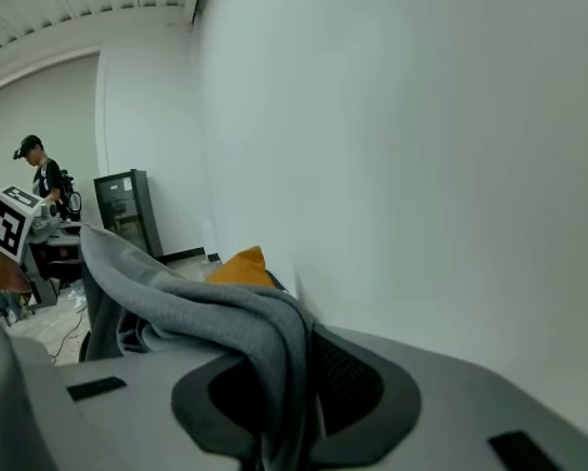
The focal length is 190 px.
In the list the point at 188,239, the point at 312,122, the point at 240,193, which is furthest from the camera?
the point at 188,239

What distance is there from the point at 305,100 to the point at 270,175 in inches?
8.28

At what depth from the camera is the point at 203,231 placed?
1.962m

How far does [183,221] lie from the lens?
1.881 m

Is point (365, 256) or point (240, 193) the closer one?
point (365, 256)

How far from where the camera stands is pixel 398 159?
7.39 inches

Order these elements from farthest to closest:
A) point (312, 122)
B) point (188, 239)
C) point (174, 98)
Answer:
point (188, 239) > point (174, 98) > point (312, 122)

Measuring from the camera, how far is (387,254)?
0.229 meters

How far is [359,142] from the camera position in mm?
228

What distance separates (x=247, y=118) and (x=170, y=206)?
1.675 meters

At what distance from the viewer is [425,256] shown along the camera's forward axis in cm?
18.2

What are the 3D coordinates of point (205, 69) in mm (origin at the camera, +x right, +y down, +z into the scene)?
(-651, -1181, 1028)

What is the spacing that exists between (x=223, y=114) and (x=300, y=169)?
2.275 ft

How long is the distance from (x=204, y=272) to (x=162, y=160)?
1206mm

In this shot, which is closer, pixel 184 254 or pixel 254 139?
pixel 254 139

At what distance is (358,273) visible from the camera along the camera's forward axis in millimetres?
281

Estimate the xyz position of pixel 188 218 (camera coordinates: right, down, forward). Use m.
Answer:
(-1.141, -0.178, 1.902)

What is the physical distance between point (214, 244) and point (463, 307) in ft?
6.990

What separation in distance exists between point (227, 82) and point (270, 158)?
0.560 metres

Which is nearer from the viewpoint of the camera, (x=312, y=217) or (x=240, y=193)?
(x=312, y=217)

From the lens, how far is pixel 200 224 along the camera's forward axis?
199.0 centimetres

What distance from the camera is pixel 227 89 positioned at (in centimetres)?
67.5

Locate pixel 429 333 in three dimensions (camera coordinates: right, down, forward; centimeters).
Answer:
(16.6, 12.3, 18.6)
